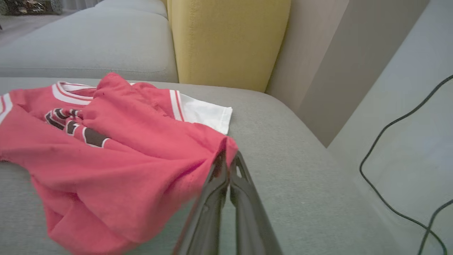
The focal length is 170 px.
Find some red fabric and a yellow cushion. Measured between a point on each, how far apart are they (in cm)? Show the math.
Red fabric: pixel (116, 149), depth ~ 15.3 cm
Yellow cushion: pixel (227, 39), depth ~ 48.4 cm
Gap in the image plane ~ 30.9 cm
Depth gap = 48.4 - 15.3 = 33.1 cm
Total distance = sqrt(gap in the image plane**2 + depth gap**2) = sqrt(30.9**2 + 33.1**2) = 45.3 cm
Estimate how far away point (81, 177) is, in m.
0.132
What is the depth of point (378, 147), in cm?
51.7
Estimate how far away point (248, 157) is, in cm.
27.7
